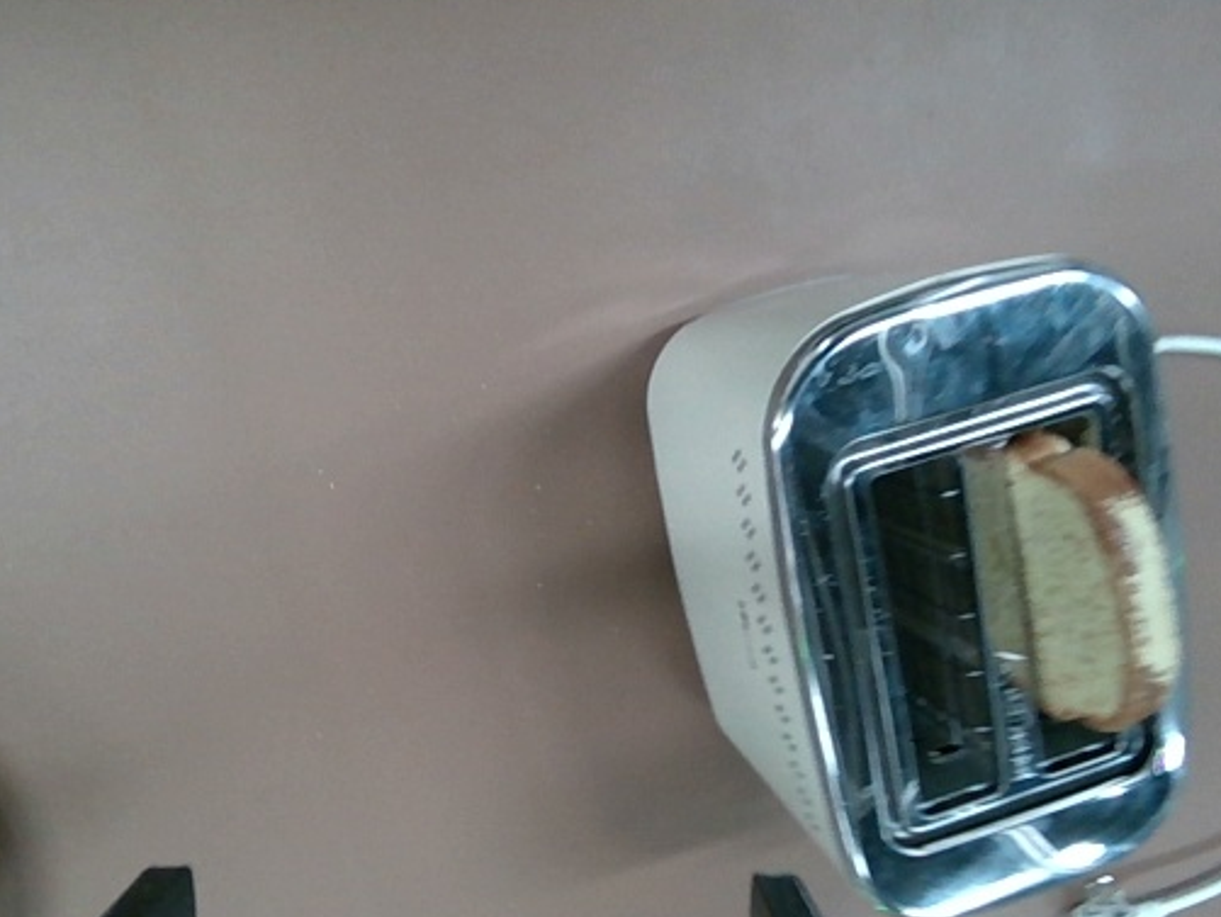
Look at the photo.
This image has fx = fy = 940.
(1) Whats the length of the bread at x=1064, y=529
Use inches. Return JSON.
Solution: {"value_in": 4.1}
